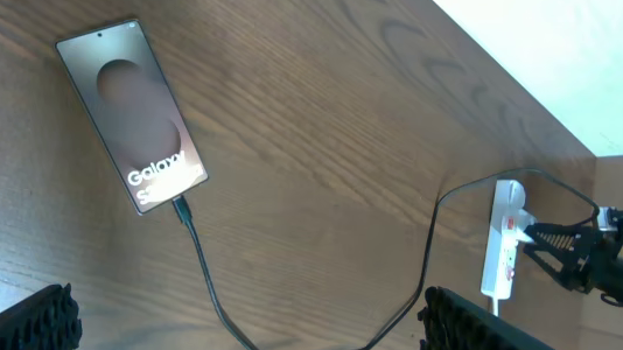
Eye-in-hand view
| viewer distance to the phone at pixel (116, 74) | 333 millimetres. |
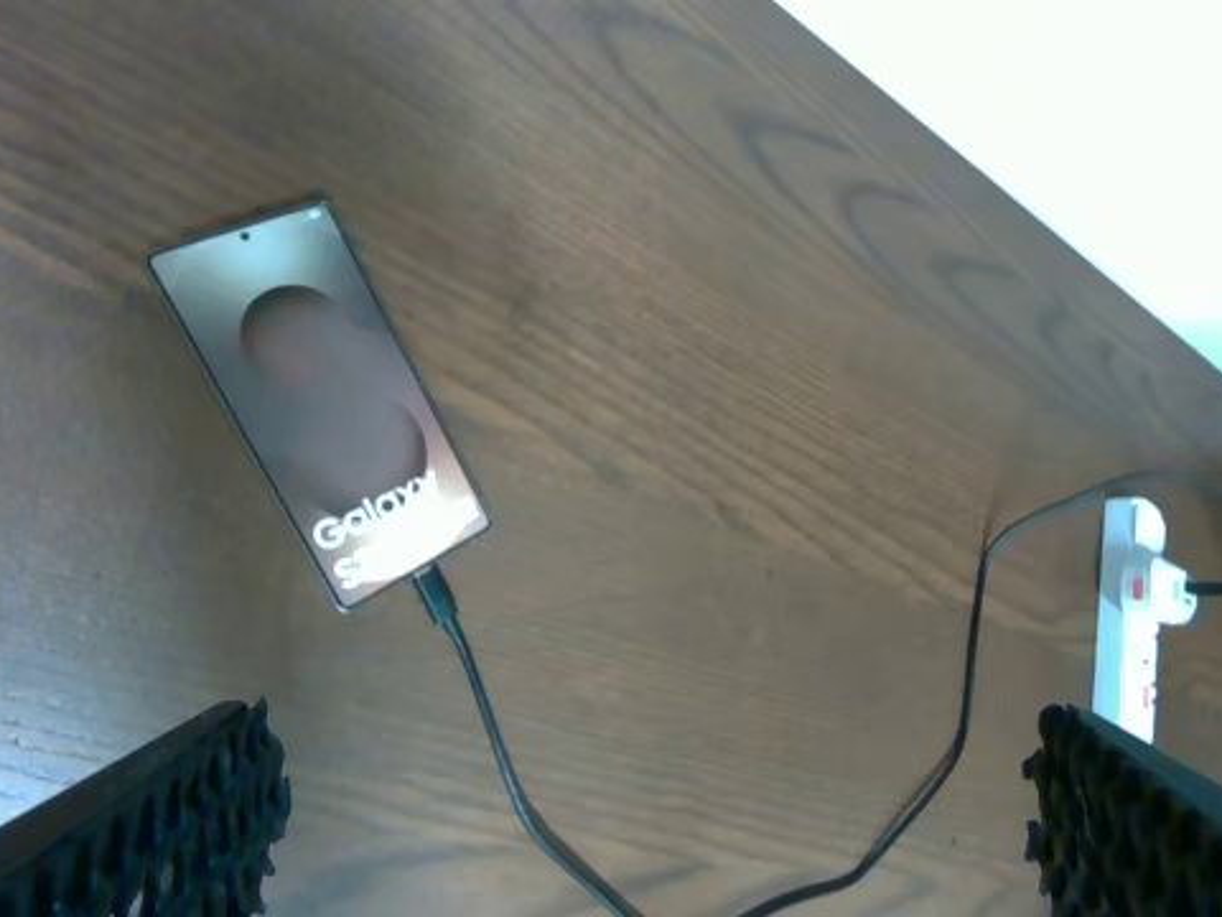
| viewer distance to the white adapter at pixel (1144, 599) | 670 millimetres. |
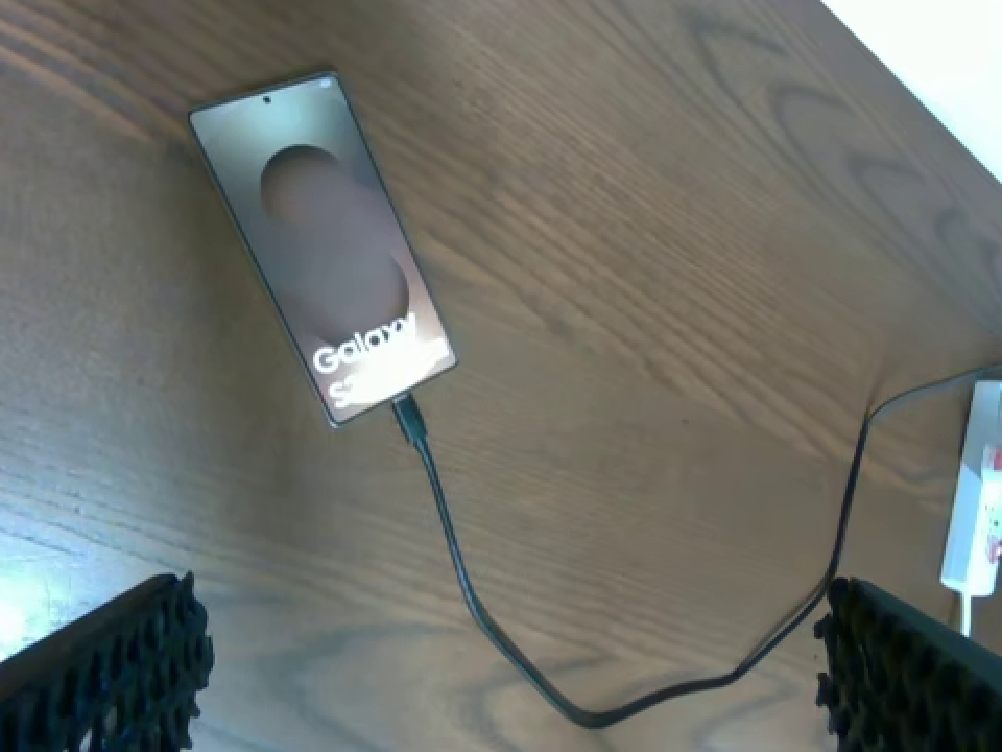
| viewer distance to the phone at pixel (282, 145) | 326 millimetres. |
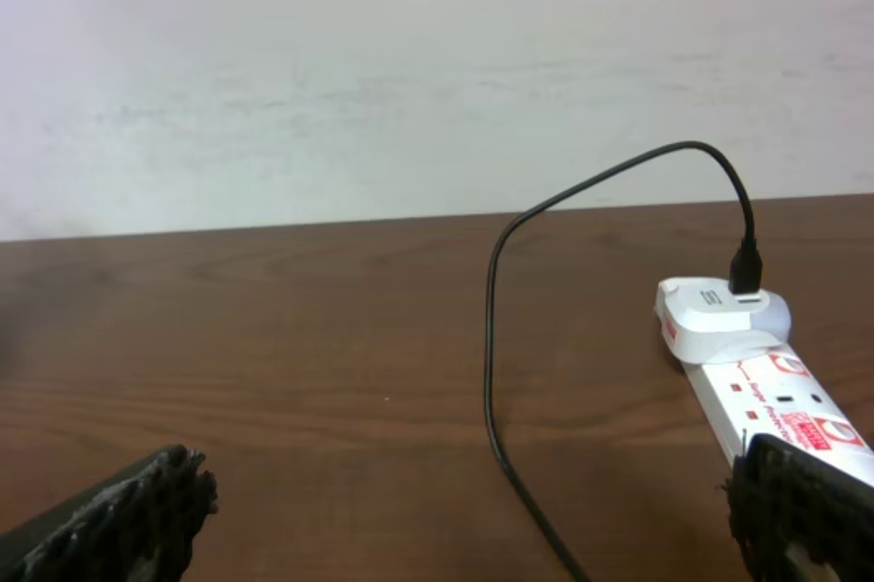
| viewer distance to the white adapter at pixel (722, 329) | 318 millimetres. |
